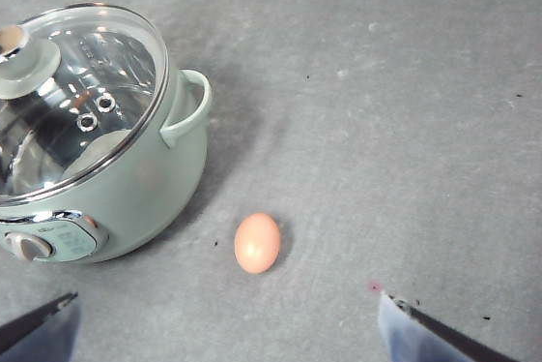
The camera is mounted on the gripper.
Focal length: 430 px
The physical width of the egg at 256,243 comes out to 4.3 centimetres.
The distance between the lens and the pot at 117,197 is 36.9 centimetres.
